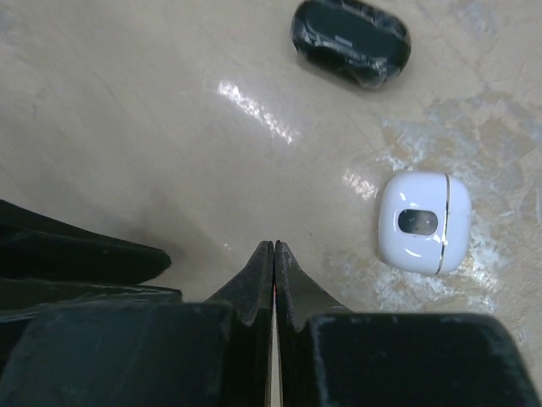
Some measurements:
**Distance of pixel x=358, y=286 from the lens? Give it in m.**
I'd say 0.193 meters.

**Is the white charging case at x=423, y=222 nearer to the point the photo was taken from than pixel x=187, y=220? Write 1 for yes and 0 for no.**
1

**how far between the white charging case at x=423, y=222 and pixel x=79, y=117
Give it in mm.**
About 222 millimeters apart.

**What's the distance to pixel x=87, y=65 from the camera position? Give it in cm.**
It's about 21.8 centimeters away.

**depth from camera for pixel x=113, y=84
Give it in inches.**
8.5 inches, roughly.

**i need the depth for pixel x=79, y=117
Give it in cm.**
About 21.9 centimeters from the camera.

